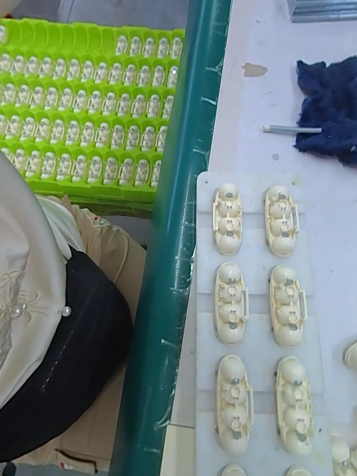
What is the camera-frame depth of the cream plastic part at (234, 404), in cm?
20.1
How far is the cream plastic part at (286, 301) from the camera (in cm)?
21.9
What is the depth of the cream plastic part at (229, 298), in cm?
22.1
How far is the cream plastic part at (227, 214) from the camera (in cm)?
23.8
